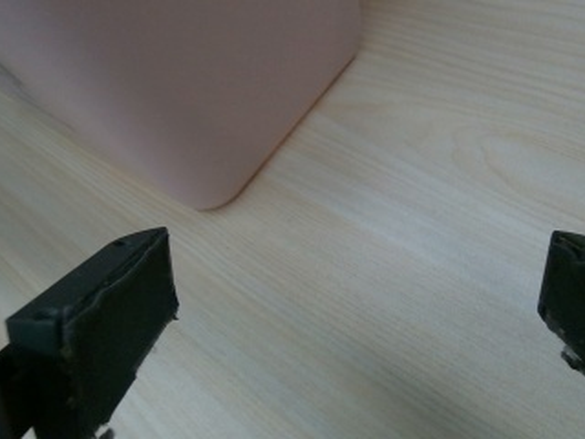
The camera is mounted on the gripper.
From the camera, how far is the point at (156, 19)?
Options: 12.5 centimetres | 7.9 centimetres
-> 12.5 centimetres
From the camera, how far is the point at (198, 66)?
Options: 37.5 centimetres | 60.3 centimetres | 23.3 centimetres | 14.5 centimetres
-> 14.5 centimetres
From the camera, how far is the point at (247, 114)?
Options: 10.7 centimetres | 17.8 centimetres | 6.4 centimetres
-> 17.8 centimetres
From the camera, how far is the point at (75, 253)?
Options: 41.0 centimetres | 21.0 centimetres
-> 21.0 centimetres
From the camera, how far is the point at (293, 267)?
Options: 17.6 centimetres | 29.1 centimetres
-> 17.6 centimetres
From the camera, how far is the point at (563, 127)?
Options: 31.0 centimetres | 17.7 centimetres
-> 17.7 centimetres
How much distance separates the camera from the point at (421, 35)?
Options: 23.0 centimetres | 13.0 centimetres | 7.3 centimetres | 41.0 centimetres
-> 23.0 centimetres
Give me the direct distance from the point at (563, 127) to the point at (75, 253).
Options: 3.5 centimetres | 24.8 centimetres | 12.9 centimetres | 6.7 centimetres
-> 24.8 centimetres
